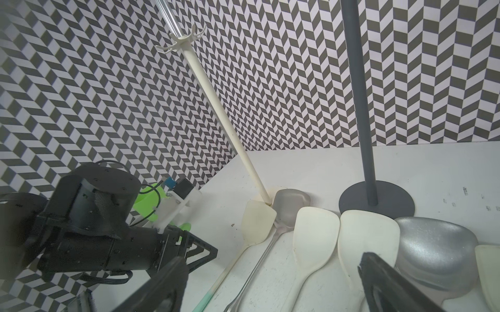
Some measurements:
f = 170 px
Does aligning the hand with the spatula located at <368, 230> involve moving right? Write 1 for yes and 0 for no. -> 1
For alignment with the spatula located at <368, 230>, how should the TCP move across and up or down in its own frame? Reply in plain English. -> Shift 17.5 cm right and 13.4 cm down.
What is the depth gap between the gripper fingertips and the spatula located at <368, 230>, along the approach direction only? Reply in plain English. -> 14.9 cm more.
